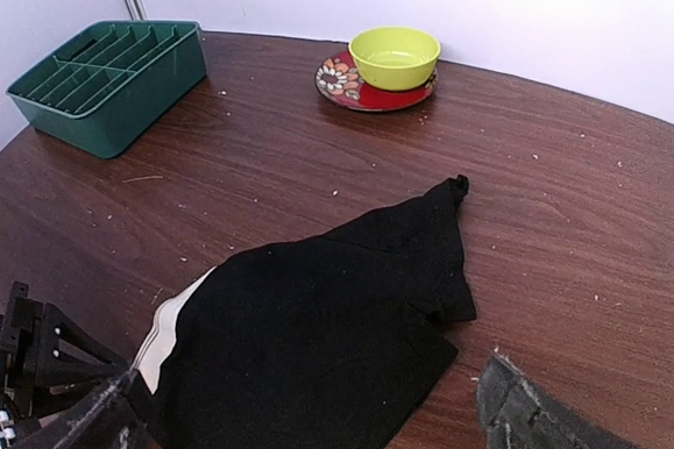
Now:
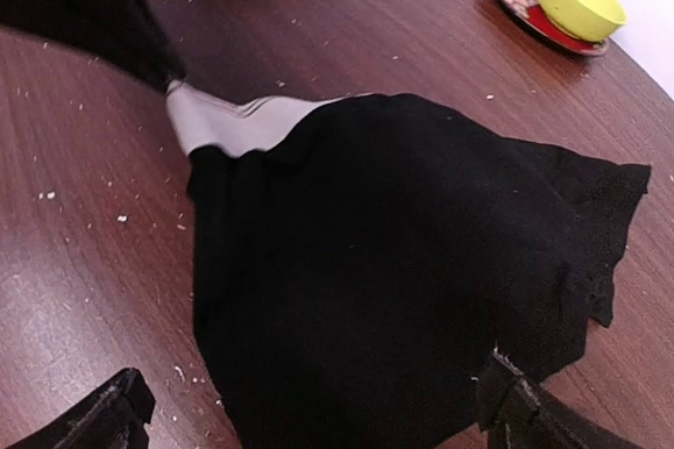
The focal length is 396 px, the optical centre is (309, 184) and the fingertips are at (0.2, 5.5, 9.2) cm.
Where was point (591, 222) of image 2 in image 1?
[424, 250]
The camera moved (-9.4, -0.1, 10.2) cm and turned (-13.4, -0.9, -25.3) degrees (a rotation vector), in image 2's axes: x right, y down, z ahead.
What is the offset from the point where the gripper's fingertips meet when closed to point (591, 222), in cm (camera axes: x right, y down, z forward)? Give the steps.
Same point in image 1: (424, 250)
Lens distortion: too large to triangulate
Depth by eye: about 22.0 cm
Right of the camera: about 19.2 cm
Down from the camera: about 2.6 cm
From the fingertips = (right, down, depth) - fingertips = (19.2, 2.6, 22.0) - (0.2, 5.5, 9.2) = (19.0, -2.9, 12.8) cm
Between the fingers? no
